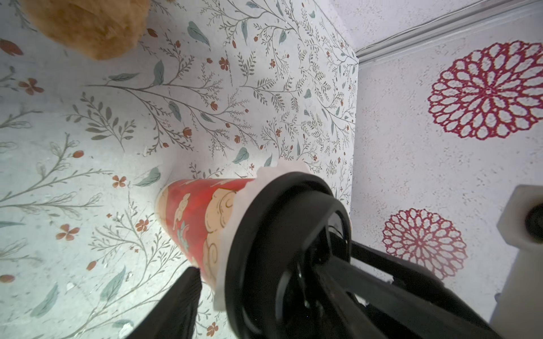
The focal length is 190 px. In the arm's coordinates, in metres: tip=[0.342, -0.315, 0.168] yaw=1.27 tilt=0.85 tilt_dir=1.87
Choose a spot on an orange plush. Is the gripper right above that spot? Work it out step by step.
Orange plush: pixel (100, 27)
Where the gripper would land: (258, 275)
Gap right in the picture ≈ -0.051 m
Gap up in the picture ≈ 0.140 m
Picture right, in the arm's axes = (cos(yaw), sin(yaw)) = (cos(1.27), sin(1.27)) = (0.296, 0.955)
Picture up, in the arm's axes = (-sin(yaw), cos(yaw)) = (-0.955, 0.296)
Move = gap right · picture right + gap up · picture up = -0.051 · (0.296, 0.955) + 0.140 · (-0.955, 0.296) = (-0.149, -0.007) m
Target = tip + move = (0.342, -0.315) + (-0.149, -0.007) = (0.193, -0.322) m
Length of the move = √((-0.149)² + (-0.007)²) = 0.149 m
Lined up (within 0.02 m)? 0.149 ≥ 0.02, so no
